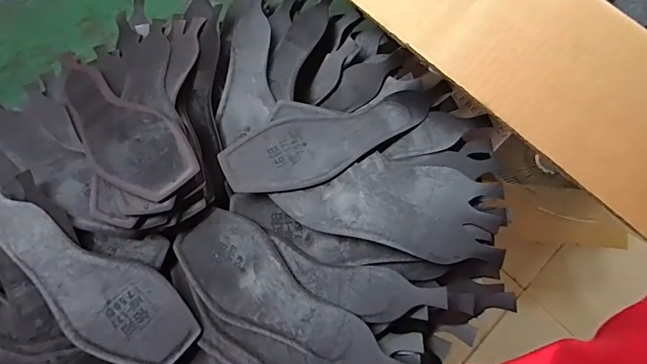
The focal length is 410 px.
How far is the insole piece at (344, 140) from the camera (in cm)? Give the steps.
Opposite edges: (221, 167), (445, 89)
Real size ≈ 23.8 cm
Size in pixels = √((445 − 221)² + (167 − 89)²) = 237 px
Distance from the camera = focal length × real size ÷ size in pixels = 410 × 23.8 ÷ 237 = 41.2 cm
